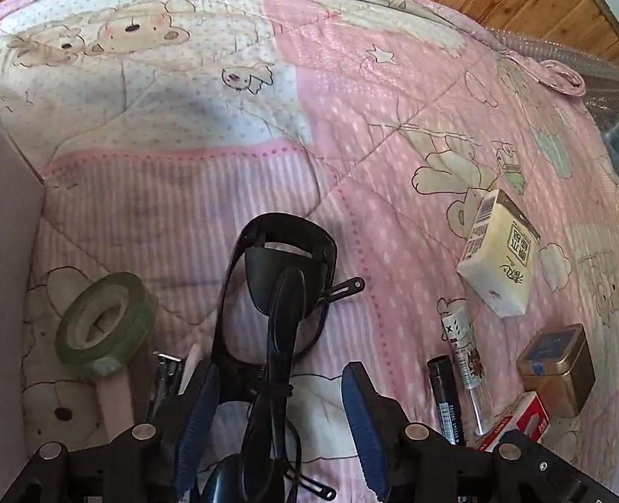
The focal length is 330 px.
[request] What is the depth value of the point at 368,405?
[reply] 8.9 cm
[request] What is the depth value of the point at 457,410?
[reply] 15.6 cm
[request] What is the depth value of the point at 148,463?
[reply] 5.9 cm
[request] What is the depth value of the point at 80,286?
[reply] 12.5 cm
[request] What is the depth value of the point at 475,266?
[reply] 18.2 cm
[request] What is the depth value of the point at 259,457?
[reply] 11.0 cm
